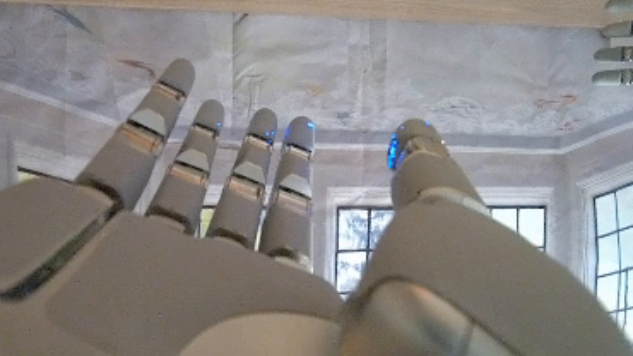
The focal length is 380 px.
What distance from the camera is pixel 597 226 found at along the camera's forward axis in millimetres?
832

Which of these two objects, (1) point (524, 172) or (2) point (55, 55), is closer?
(2) point (55, 55)

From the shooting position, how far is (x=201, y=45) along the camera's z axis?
1.893ft

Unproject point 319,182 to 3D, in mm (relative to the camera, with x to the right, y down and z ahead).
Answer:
(0, 5, 646)

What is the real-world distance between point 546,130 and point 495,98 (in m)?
0.130

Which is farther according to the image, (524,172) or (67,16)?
(524,172)

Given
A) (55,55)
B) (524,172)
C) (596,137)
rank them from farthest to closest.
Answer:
1. (596,137)
2. (524,172)
3. (55,55)

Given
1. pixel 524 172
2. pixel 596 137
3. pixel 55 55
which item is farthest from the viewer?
pixel 596 137

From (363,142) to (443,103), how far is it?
0.163 meters

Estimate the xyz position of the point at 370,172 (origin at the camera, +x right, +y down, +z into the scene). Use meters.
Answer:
(0.086, -0.011, 0.672)

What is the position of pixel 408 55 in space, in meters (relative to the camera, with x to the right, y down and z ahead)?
(0.153, -0.198, 0.686)

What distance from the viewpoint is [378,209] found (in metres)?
0.681

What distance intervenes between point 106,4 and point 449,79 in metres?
0.583

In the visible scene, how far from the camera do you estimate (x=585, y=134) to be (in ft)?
2.751

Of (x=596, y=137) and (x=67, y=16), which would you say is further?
(x=596, y=137)

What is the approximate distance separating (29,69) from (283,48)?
1.293ft

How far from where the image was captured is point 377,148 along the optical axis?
0.674 metres

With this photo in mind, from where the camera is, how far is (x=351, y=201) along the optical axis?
0.665 m

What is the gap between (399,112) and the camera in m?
0.684

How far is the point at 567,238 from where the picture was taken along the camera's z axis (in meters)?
0.804

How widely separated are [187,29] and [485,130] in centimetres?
54.7

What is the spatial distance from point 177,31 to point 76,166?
0.824 ft

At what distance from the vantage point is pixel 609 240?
84.1cm
